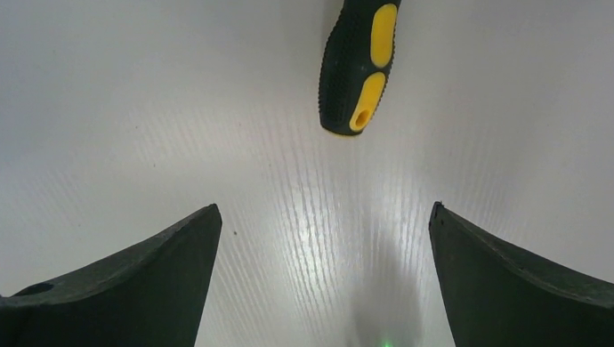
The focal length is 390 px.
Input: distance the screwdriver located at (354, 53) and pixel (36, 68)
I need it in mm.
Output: About 153 millimetres
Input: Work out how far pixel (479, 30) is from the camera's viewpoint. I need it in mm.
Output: About 168 millimetres
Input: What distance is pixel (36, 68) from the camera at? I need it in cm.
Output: About 18.9 centimetres
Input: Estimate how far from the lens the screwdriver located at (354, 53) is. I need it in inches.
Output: About 5.9 inches
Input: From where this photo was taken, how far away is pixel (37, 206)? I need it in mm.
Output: About 248 millimetres
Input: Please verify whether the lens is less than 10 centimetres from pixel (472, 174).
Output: No
